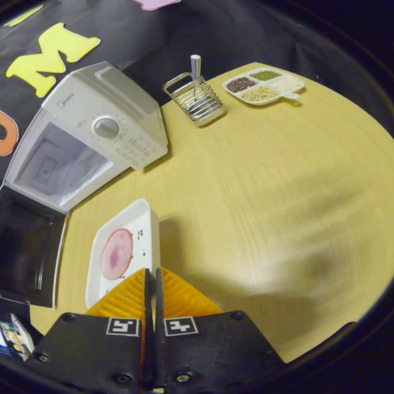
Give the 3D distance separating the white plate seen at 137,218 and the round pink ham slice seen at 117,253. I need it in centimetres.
I get 6.2 centimetres.
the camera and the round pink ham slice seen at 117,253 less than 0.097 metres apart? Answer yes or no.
no
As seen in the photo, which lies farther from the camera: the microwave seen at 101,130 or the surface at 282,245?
The microwave seen at 101,130 is farther.
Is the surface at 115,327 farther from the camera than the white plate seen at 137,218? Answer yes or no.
no
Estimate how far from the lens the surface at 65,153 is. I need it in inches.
Somewhere near 12.9 inches.
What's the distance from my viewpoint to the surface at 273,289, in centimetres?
Approximately 14.6 centimetres.
